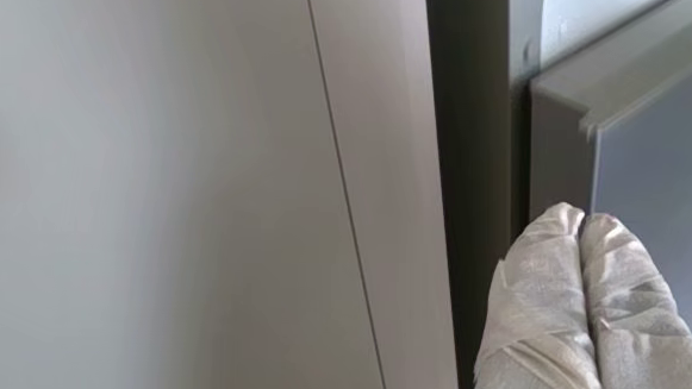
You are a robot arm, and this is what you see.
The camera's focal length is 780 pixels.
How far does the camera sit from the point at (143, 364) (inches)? approx. 14.2 inches
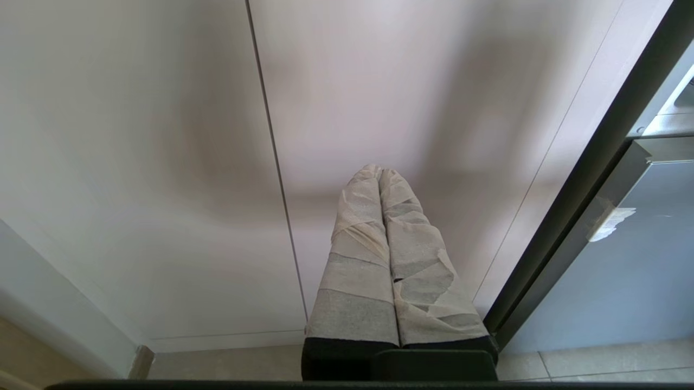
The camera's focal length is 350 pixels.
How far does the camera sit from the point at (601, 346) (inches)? approx. 42.4 inches
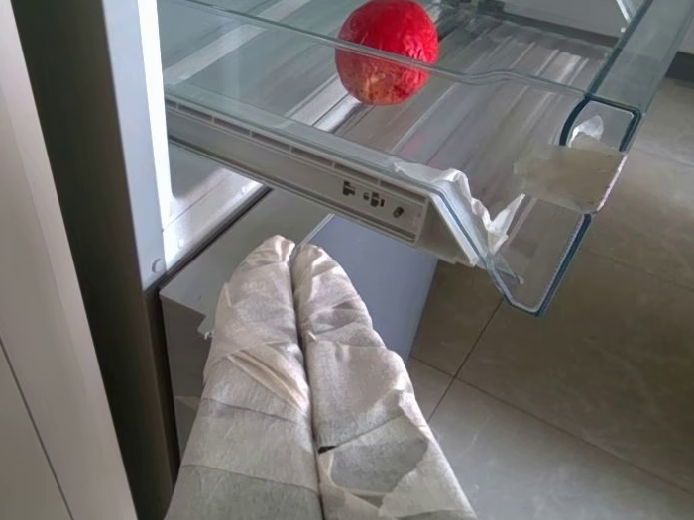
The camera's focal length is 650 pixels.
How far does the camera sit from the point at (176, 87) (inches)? approx. 18.0 inches
